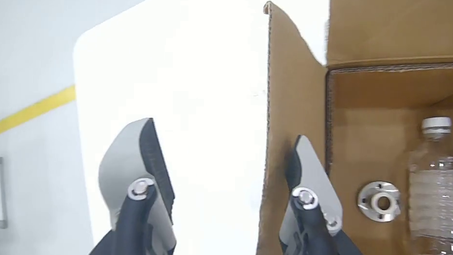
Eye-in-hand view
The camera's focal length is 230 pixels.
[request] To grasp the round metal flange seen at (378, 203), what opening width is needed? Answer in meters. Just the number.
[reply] 0.05
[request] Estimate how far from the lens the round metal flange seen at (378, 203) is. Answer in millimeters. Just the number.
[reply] 307
